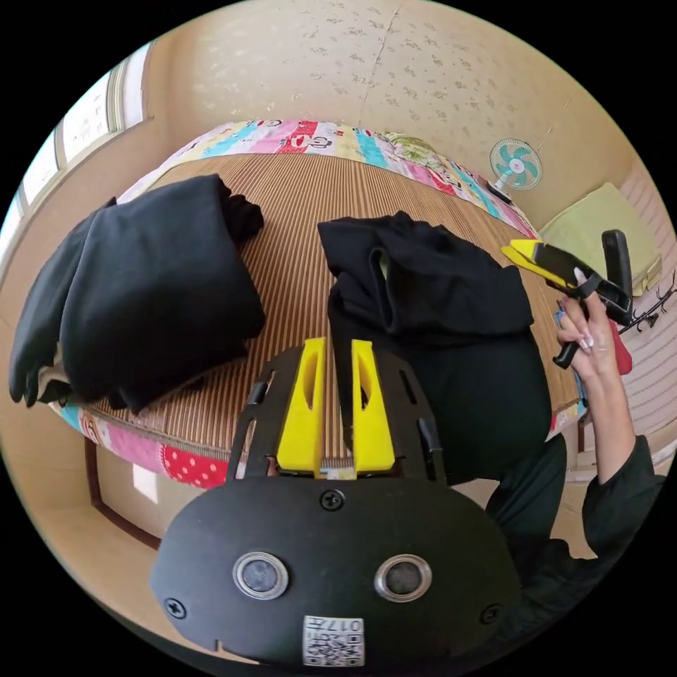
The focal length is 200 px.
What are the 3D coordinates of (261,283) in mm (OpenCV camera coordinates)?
(-129, -96, 288)

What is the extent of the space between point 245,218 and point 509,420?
0.602 meters

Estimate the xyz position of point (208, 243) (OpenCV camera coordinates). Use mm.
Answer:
(-132, -99, 152)

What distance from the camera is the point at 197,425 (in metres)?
0.199

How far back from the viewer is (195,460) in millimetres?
184

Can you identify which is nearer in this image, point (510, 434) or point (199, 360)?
point (199, 360)

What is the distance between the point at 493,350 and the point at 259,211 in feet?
1.718

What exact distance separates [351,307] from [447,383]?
0.609 ft

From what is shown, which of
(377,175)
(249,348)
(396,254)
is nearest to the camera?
(249,348)

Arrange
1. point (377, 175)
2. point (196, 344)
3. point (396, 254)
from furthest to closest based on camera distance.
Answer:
point (377, 175) → point (396, 254) → point (196, 344)

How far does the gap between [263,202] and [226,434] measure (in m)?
0.473

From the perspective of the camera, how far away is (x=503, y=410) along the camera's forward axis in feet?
0.897

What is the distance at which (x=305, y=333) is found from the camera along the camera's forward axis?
26.9 cm

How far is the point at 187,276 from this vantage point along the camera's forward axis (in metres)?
0.126

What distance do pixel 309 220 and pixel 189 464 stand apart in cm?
47.7

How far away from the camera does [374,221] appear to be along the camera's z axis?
0.390 m

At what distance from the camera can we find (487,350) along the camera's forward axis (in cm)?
31.2

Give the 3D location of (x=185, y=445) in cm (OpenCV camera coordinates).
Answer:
(-20.3, 13.0, 18.6)

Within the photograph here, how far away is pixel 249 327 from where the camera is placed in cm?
16.6

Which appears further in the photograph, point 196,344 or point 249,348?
point 249,348

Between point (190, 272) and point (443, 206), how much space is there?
30.98 inches

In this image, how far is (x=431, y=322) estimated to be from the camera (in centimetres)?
27.3

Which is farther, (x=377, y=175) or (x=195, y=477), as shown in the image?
(x=377, y=175)
